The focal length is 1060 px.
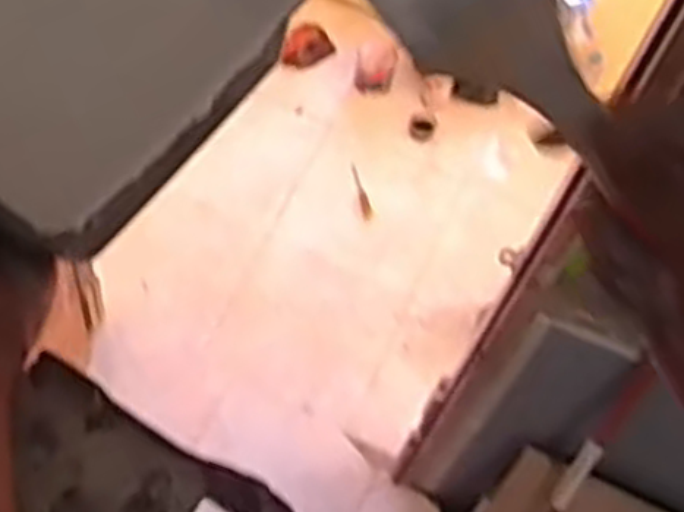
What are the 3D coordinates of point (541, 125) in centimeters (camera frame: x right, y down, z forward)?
(7.8, -5.3, 42.4)

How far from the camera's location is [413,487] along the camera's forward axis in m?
2.23

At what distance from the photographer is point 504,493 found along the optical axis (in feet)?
6.01

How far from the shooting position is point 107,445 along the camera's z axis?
0.51 meters

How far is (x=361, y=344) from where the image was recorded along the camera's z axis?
2.77m

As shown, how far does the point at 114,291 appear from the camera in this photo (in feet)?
8.32

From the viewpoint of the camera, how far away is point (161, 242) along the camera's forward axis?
2.60 m

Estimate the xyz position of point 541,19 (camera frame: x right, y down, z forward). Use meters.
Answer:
(0.077, -0.094, 0.416)

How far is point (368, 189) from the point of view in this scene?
2.82m

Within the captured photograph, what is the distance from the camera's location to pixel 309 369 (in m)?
2.56

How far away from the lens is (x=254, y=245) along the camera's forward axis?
2.69 metres

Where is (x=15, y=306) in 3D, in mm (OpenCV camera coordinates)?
(-155, 23, 494)
